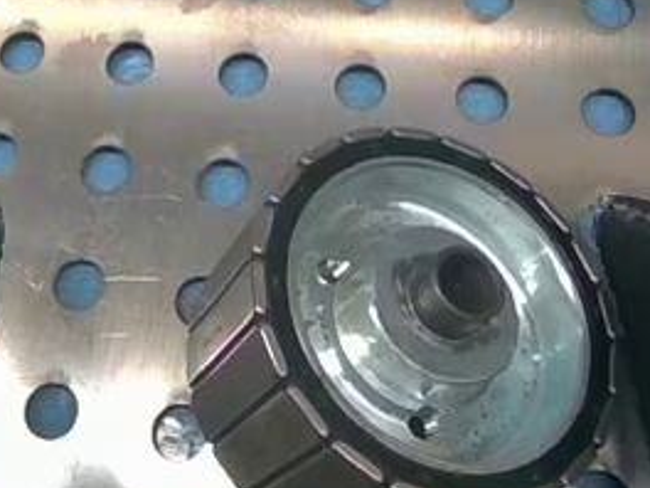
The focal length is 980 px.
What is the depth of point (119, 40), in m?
0.138
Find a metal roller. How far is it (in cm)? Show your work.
Position in the image: (412, 336)
Opposite edges: (200, 418), (584, 264)
Size in the image = √((584 − 200)² + (418 − 264)²) = 414 px
Actual size ≈ 4.2 cm
Distance = focal length × actual size / size in the image = 980 × 4.2 / 414 = 9.9 cm
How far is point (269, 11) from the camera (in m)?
0.138
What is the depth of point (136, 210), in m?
0.127
